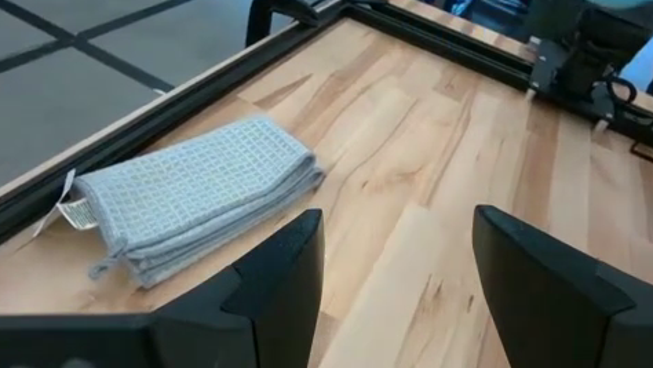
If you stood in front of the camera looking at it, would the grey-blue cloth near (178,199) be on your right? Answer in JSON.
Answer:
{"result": "yes"}
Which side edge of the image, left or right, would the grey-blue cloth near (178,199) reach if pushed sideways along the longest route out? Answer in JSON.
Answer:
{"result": "right"}
